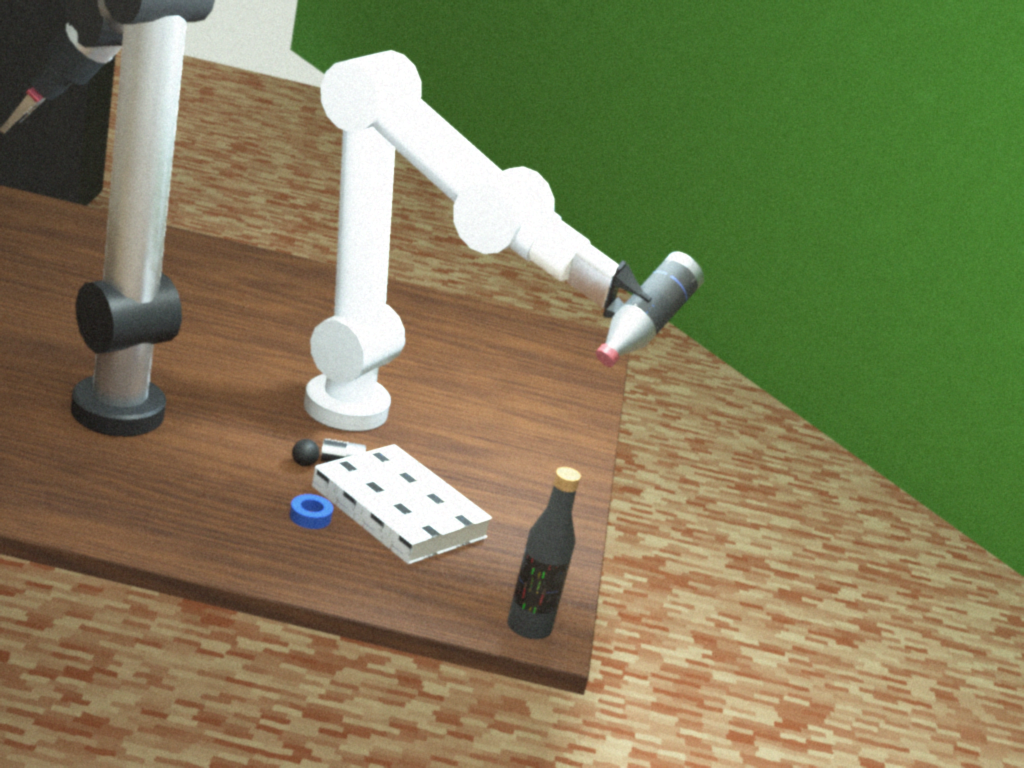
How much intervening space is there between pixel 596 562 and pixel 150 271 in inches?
29.05

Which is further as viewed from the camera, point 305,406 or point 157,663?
point 157,663

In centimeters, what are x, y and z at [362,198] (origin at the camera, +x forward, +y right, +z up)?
(233.6, -21.5, 26.6)

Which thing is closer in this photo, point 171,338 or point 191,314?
point 171,338

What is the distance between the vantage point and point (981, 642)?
3918 millimetres

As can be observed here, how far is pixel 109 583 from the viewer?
3.418m

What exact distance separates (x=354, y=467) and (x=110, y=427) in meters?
0.349

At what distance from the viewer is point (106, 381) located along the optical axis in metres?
2.303

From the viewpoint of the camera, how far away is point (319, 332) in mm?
2425

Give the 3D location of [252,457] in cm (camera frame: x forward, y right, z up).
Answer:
(233.9, -37.3, -10.6)

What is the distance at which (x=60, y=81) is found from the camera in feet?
7.762

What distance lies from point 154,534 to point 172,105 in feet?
1.852

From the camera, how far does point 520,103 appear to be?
576.3 cm

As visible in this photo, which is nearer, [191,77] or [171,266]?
[171,266]

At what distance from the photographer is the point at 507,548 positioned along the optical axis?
2.263 m

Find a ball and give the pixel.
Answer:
(305, 452)

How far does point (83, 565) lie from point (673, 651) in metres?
1.844

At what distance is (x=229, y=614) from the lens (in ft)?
11.181
